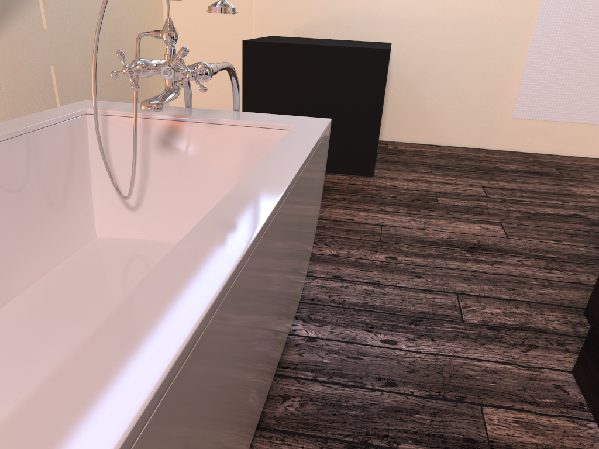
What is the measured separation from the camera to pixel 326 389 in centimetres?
145

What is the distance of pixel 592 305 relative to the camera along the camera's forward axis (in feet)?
4.67

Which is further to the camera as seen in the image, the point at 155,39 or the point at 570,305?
the point at 155,39

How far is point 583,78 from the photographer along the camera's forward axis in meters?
3.87

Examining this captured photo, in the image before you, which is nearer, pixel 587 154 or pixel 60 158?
pixel 60 158

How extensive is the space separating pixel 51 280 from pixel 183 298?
92cm

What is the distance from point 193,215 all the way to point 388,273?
890 mm

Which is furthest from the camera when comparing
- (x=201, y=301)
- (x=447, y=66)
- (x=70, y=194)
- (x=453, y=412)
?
(x=447, y=66)

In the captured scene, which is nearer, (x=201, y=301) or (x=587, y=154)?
(x=201, y=301)

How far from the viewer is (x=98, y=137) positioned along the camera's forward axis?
1.41 meters

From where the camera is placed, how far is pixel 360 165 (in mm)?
3315

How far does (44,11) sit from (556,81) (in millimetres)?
3496

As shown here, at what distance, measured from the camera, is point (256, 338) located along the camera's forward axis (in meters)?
0.86

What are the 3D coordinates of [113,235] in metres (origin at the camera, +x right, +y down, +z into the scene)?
(-0.57, -0.03, 1.59)

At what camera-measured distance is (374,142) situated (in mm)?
3236

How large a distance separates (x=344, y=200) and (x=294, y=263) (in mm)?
1733

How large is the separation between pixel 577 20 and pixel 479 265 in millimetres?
2591

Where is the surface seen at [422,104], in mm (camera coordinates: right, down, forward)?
(986, -1129, 4152)

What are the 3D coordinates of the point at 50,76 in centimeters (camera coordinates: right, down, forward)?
(-139, -94, 289)

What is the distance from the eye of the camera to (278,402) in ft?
4.58

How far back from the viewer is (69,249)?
1.46 metres

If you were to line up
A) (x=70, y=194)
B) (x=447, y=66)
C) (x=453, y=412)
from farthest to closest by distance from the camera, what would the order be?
1. (x=447, y=66)
2. (x=70, y=194)
3. (x=453, y=412)

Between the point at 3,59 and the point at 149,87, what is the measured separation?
1636mm
